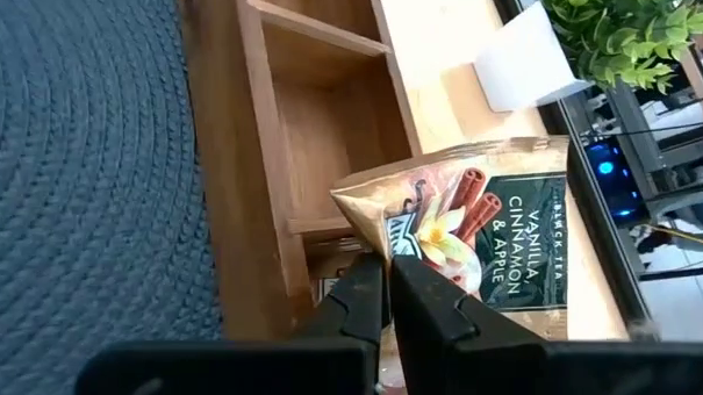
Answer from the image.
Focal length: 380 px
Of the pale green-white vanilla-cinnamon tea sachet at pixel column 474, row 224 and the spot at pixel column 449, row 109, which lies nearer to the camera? pale green-white vanilla-cinnamon tea sachet at pixel column 474, row 224
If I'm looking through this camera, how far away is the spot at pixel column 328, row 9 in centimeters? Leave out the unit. 19.4
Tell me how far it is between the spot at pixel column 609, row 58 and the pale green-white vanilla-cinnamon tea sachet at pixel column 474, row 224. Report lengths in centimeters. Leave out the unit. 21.3
